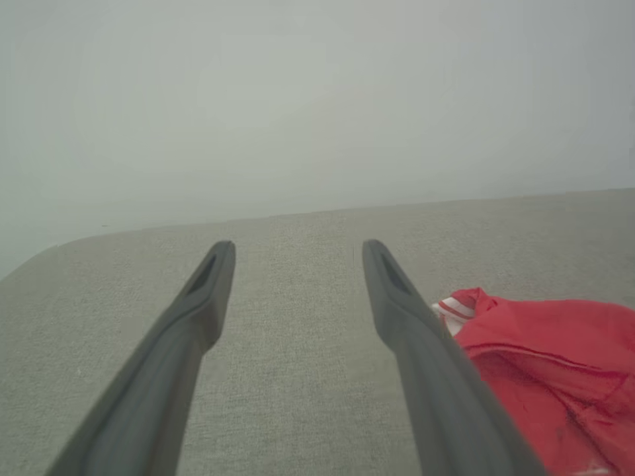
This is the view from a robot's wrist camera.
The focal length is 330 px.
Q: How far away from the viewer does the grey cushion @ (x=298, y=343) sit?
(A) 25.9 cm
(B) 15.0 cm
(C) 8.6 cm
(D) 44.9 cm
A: A
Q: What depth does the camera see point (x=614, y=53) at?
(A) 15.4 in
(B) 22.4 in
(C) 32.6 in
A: B
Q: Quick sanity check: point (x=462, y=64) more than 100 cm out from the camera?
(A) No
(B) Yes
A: A
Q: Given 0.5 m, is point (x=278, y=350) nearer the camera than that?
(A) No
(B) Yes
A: B
